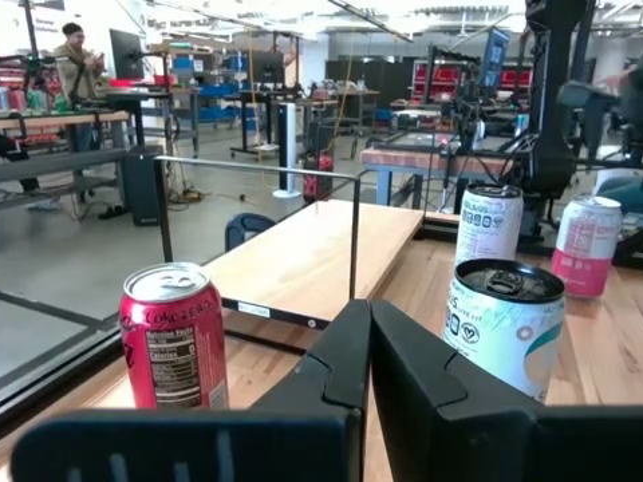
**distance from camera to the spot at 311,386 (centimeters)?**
It's about 6.3 centimeters away.

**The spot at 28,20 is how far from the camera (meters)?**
It's 3.933 meters away.

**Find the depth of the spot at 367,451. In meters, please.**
Roughly 0.311 meters from the viewpoint.

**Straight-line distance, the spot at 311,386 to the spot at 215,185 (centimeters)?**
I get 445.5 centimeters.

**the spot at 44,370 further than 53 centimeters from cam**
No.

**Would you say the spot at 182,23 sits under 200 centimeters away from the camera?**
No.

